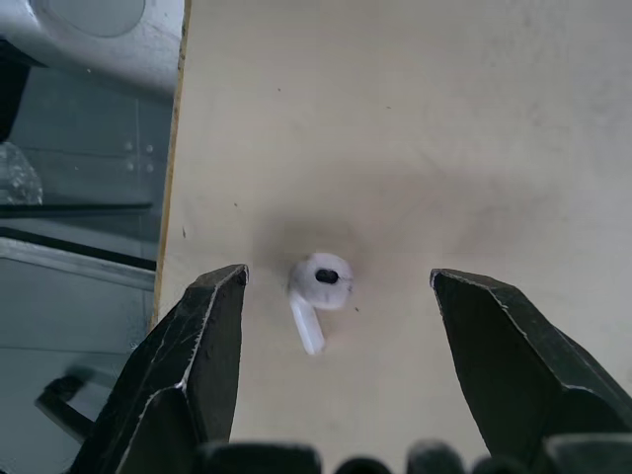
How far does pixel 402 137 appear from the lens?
0.104m

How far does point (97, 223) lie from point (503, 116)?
2.784 ft

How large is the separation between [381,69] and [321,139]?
2.4cm

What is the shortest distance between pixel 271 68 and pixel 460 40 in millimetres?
50

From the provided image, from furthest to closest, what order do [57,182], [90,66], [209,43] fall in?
[57,182] → [90,66] → [209,43]

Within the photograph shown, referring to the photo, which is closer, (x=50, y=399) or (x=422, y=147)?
(x=422, y=147)

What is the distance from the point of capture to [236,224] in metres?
0.105

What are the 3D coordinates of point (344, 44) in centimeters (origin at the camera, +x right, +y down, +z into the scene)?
(0.7, -4.9, 9.8)

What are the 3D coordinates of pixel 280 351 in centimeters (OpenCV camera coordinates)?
(-1.0, 3.2, 11.0)

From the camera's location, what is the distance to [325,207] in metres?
0.106

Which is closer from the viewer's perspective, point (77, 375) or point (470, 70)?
point (470, 70)

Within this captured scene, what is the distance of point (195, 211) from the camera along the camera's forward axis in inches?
4.10

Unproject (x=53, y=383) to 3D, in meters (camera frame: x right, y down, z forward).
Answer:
(-0.586, 0.323, 0.852)

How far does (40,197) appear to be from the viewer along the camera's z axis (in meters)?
0.790

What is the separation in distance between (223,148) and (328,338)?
0.195 feet

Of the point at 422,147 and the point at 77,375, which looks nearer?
the point at 422,147

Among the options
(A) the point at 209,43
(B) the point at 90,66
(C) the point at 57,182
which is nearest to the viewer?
(A) the point at 209,43

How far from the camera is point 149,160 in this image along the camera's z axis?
78.3 cm

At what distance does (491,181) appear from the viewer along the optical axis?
10.8cm

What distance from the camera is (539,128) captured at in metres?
0.106

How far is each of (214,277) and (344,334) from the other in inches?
1.56

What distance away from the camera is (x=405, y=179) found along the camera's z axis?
0.106 m
